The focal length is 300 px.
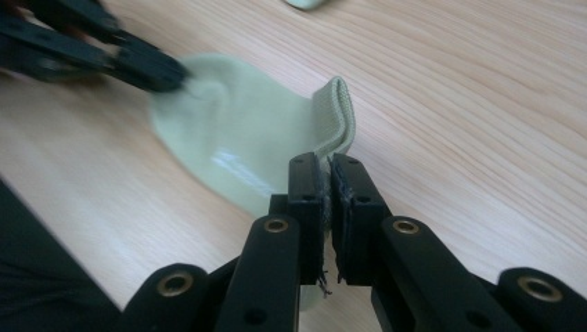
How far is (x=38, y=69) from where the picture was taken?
15.0cm

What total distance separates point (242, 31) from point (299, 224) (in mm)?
191

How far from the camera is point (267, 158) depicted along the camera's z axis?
180mm

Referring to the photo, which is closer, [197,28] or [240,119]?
[240,119]

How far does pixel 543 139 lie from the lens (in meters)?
0.18

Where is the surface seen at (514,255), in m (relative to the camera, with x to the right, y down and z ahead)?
(0.116, 0.047, 0.157)

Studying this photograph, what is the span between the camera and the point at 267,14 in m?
0.23

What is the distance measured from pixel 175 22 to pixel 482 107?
22.7 centimetres

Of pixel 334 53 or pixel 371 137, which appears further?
pixel 334 53

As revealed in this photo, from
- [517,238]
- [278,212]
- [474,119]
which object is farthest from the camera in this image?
[474,119]

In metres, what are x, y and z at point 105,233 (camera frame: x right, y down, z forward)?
(-0.108, 0.039, 0.172)

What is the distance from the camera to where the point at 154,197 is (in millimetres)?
179

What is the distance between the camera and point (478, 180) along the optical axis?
173 millimetres

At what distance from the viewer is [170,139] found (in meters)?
0.19

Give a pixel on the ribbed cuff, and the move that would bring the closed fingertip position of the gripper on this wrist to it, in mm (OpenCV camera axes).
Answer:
(338,116), offset (10, -27, 15)

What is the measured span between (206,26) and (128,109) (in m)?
0.09

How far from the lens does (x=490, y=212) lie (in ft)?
0.54

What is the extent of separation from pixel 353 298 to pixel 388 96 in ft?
0.41
